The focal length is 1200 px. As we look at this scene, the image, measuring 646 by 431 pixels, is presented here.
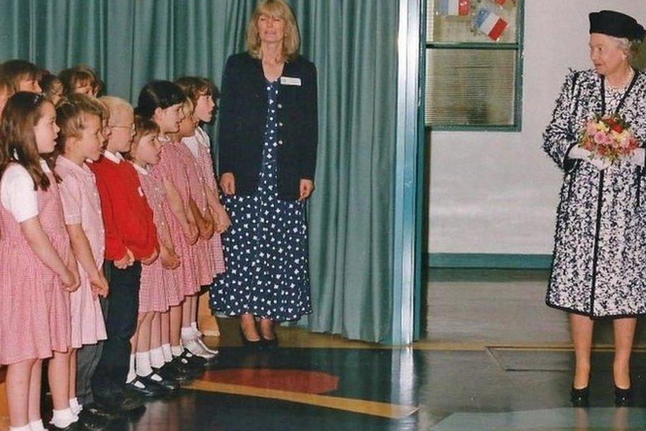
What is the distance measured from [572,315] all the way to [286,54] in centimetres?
193

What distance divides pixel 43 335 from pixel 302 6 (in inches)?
116

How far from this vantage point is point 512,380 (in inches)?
208

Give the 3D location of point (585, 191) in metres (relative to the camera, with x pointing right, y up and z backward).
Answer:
(1.06, 0.10, -4.87)

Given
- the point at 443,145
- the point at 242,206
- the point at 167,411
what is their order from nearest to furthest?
the point at 167,411 → the point at 242,206 → the point at 443,145

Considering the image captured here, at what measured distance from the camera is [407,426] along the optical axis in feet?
14.7

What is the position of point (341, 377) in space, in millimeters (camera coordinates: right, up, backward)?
(80, -709, -5291)

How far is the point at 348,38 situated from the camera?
6.17m

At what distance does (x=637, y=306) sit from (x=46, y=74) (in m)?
2.61

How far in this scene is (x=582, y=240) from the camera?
4.88 metres

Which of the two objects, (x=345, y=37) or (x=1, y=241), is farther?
(x=345, y=37)

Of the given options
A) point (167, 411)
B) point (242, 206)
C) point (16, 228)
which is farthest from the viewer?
point (242, 206)

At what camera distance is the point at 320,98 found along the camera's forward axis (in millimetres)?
6268

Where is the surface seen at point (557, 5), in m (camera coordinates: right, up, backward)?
(1.72, 1.53, -8.84)

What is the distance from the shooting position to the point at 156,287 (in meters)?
4.94

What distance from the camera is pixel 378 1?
19.8ft

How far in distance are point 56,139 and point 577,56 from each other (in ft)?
18.4

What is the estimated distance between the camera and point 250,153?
19.3 feet

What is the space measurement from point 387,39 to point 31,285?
2679 mm

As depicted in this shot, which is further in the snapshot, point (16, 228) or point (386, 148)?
point (386, 148)

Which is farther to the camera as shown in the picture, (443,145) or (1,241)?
(443,145)

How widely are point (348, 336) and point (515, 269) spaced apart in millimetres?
3193

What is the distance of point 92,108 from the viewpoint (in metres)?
4.18
